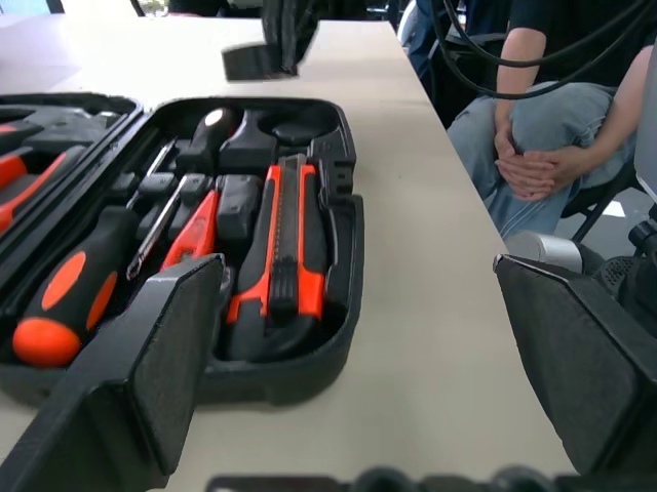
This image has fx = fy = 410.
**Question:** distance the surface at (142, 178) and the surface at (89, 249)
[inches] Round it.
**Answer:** around 3 inches

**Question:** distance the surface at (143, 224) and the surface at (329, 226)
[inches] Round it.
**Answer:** around 4 inches

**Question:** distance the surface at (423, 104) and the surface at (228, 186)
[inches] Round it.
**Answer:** around 10 inches

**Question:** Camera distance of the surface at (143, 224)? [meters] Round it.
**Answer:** around 0.20 meters

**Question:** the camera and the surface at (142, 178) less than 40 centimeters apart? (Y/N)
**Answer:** Y

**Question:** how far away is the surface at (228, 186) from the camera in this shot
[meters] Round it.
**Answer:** around 0.22 meters

